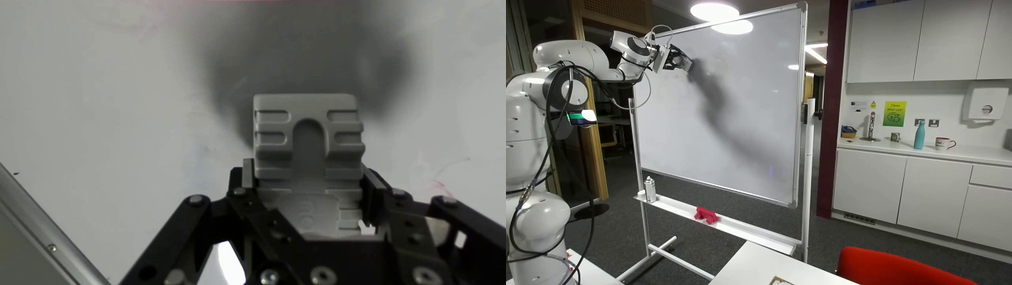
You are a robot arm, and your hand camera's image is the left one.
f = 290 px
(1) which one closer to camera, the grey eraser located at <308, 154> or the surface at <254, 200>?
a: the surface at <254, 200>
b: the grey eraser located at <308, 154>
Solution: a
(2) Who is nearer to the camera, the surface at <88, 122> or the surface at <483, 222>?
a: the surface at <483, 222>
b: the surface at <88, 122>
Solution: a
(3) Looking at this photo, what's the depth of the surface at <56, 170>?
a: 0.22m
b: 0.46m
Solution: a
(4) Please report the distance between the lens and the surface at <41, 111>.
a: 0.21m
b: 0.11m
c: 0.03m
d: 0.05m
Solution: a
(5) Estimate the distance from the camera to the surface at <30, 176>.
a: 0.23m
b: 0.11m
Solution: a
